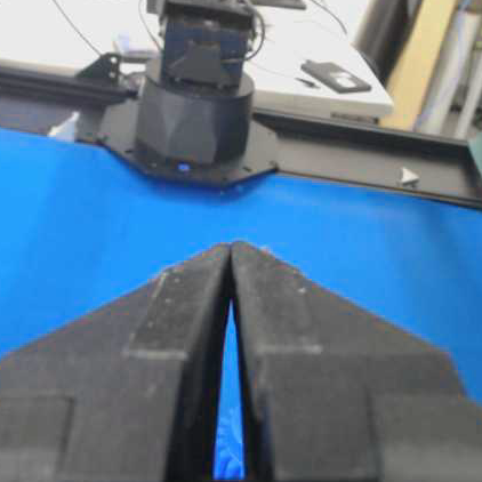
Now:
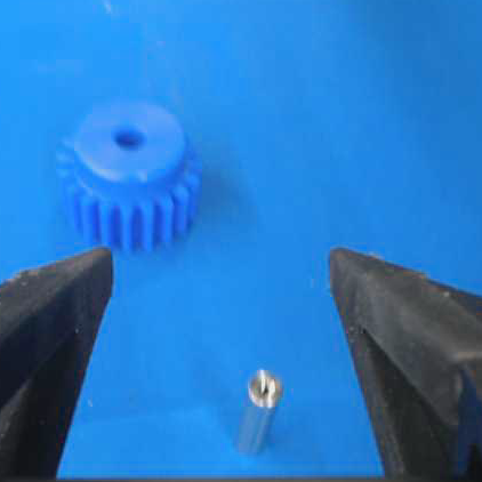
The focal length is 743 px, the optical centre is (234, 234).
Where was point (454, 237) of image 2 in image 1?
out of view
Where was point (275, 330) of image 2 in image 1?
out of view
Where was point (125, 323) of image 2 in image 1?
out of view
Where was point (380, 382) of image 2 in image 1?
on the gripper
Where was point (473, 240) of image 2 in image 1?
out of view
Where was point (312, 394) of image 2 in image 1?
out of view
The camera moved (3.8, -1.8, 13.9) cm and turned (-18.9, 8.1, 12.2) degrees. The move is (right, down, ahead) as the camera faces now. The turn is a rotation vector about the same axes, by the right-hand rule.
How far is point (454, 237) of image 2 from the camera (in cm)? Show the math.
Same point in image 1: out of view, so can't triangulate
Depth ≈ 35.3 cm
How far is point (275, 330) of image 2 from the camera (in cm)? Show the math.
Same point in image 1: out of view, so can't triangulate
Depth ≈ 31.4 cm
